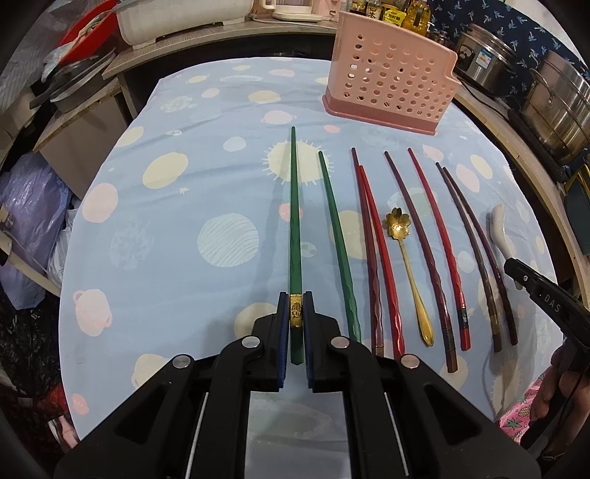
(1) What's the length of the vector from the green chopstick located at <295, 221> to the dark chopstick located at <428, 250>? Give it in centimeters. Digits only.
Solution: 12.3
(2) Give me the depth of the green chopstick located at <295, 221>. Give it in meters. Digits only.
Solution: 0.177
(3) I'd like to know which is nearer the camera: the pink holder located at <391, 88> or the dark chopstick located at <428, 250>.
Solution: dark chopstick
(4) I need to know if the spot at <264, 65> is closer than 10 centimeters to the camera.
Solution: no
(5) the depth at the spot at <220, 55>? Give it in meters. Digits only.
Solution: 0.460
